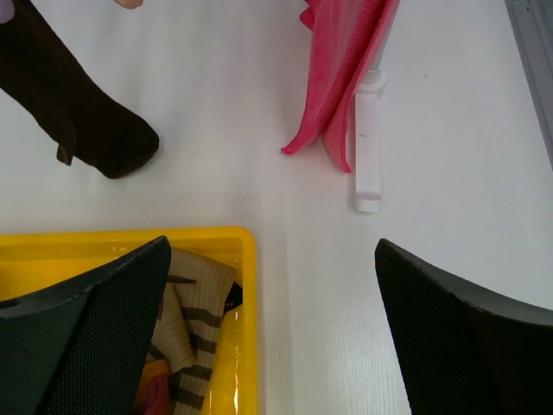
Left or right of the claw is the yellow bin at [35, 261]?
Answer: left
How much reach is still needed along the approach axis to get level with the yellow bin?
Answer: 110 mm
